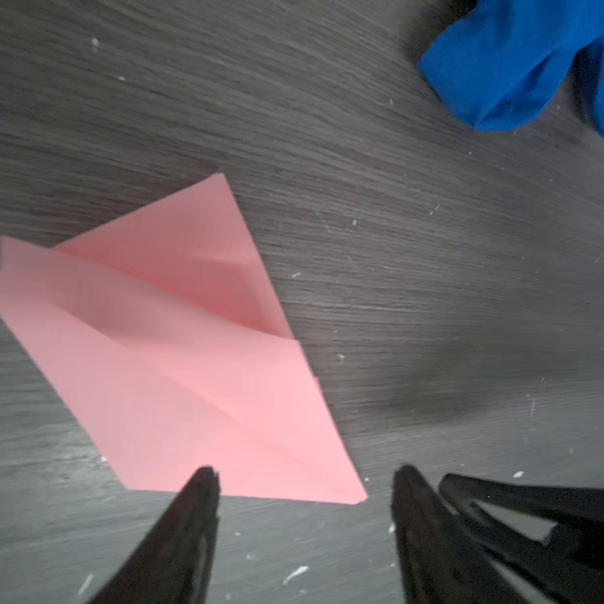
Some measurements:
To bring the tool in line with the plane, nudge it left.
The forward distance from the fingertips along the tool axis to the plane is 2.6 inches.
